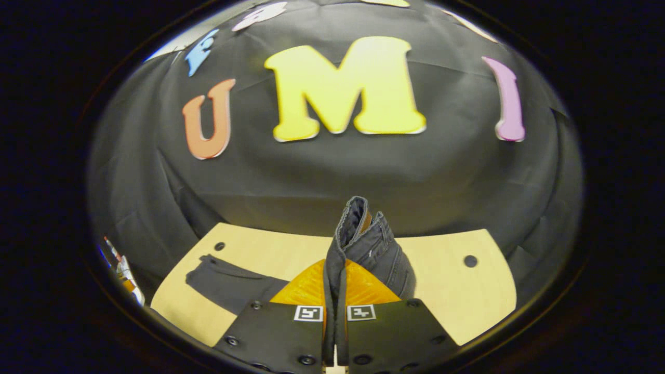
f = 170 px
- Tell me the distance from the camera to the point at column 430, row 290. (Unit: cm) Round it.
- 31 centimetres
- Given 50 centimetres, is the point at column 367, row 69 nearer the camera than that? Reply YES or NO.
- YES
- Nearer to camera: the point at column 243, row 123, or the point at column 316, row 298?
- the point at column 316, row 298
